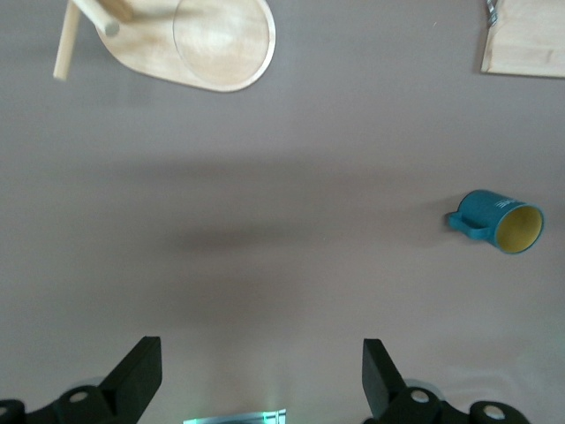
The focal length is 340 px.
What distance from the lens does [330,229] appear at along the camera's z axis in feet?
1.81

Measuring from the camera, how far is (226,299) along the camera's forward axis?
0.56 m

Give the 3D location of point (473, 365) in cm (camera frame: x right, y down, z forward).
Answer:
(39.5, 31.3, 71.1)

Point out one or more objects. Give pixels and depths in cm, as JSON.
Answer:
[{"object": "cup", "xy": [500, 223], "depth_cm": 49.1}]

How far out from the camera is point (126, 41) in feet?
1.36

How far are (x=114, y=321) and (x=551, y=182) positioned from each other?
77.7cm

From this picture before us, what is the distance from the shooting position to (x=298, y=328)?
606 mm

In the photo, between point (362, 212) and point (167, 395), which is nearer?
point (362, 212)

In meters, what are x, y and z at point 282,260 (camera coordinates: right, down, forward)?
(-0.005, 0.072, 0.556)

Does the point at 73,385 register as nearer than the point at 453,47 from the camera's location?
No

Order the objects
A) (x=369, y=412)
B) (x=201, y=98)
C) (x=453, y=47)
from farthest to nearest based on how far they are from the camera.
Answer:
(x=369, y=412) > (x=453, y=47) > (x=201, y=98)

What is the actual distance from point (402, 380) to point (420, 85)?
484 mm

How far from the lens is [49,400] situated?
573mm

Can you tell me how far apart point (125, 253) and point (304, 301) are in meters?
0.30

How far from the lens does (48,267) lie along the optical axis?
0.50 m

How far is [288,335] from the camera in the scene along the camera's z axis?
23.91 inches

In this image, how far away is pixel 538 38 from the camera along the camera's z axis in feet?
1.60

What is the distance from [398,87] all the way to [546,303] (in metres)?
0.55
